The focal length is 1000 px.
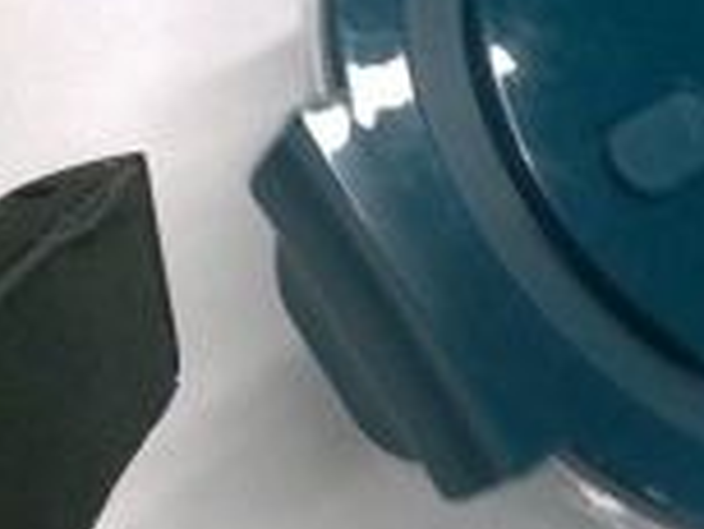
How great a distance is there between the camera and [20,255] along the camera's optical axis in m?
0.077

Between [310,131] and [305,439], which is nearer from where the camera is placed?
[310,131]

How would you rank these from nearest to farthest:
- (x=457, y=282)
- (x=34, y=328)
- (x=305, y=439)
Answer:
1. (x=34, y=328)
2. (x=457, y=282)
3. (x=305, y=439)

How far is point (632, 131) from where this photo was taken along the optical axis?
131mm

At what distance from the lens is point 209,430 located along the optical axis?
174mm

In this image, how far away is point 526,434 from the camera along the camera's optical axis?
11.2 centimetres

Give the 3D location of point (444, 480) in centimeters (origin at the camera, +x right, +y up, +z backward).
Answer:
(1.1, -2.5, -11.8)

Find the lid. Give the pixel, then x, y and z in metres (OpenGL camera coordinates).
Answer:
(701, 117), at (0.050, 0.021, -0.136)

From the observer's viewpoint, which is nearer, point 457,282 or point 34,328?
point 34,328

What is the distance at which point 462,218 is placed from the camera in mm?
121

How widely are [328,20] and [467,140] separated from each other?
2.3 centimetres

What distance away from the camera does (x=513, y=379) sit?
11.4cm

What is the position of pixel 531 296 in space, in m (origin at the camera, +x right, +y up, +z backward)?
(0.022, -0.004, -0.119)

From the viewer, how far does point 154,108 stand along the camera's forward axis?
193 millimetres

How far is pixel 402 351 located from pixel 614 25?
58 millimetres

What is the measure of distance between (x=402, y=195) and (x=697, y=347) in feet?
0.137

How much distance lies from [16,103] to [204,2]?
0.139 ft

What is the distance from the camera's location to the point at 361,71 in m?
0.125
